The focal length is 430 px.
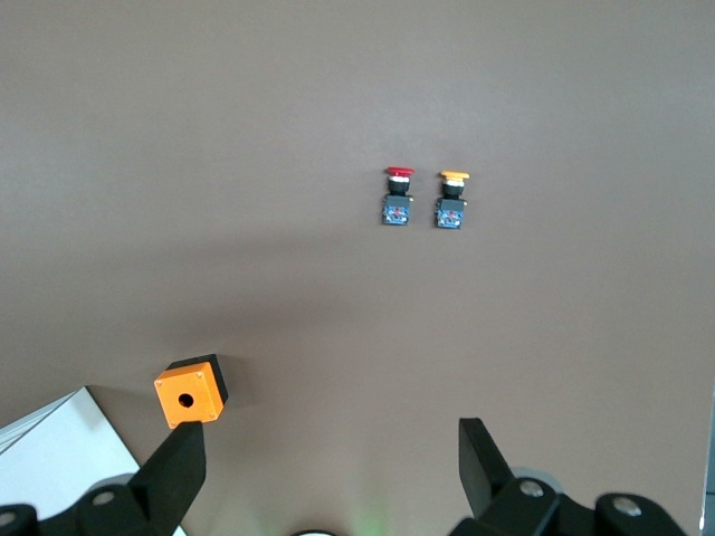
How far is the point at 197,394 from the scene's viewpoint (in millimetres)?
607

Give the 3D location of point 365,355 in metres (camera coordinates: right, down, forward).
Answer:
(0.009, 0.132, 0.666)

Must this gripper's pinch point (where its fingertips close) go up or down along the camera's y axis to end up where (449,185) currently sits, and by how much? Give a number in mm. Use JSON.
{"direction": "up", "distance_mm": 174}

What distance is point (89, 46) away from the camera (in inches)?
22.34

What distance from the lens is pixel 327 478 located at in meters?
0.709

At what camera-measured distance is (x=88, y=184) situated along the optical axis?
1.984 feet

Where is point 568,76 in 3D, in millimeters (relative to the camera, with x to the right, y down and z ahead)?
(285, -265, 587)

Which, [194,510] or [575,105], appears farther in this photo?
[194,510]

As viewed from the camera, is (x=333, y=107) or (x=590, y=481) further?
(x=590, y=481)

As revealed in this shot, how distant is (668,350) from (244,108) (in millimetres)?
738

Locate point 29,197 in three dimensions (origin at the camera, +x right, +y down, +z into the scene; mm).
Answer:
(-468, -103, 606)

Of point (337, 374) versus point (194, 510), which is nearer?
point (337, 374)

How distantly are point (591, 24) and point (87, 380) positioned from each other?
89.3 centimetres

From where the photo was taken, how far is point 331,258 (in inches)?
24.97

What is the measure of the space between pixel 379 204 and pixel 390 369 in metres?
0.253

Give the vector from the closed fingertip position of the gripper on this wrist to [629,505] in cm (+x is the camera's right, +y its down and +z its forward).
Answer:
(7.0, -0.8, -6.9)

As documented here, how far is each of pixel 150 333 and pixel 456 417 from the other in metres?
0.494

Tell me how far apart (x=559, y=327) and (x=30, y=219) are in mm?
797

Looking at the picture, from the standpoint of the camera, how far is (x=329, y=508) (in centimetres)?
72.2

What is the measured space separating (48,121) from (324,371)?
525mm

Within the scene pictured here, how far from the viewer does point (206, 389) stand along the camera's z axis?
1.989 feet

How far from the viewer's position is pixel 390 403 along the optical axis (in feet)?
2.244

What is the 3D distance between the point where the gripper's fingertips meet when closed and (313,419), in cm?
55.6

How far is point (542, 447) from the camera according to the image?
2.317 feet

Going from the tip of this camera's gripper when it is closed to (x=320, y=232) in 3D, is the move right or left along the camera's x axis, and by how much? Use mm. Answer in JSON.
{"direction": "left", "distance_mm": 47}
